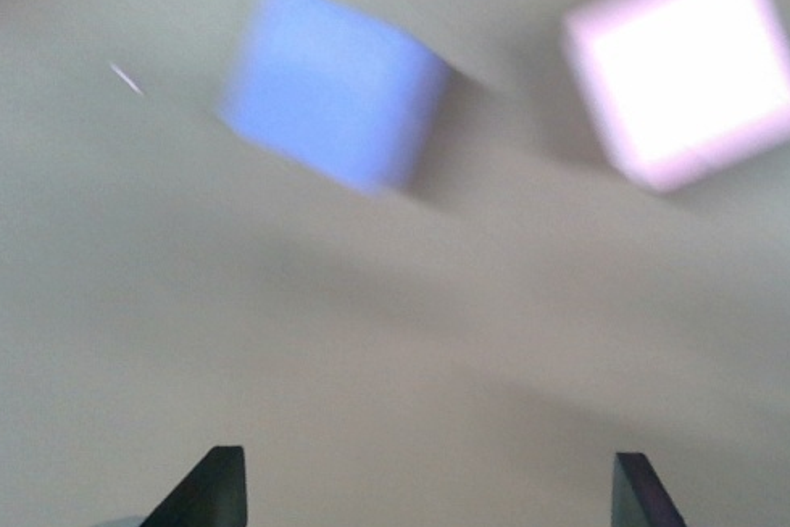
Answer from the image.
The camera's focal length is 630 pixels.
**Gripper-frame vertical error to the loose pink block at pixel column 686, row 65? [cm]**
up: 11.9 centimeters

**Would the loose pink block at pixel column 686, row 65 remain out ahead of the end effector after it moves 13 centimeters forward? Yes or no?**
no

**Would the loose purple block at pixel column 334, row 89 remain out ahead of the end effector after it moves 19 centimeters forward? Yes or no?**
no

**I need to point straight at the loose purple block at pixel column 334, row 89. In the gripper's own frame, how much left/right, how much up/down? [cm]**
left: 4.0 centimeters; up: 11.4 centimeters

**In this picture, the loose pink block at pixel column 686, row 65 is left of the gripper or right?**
right

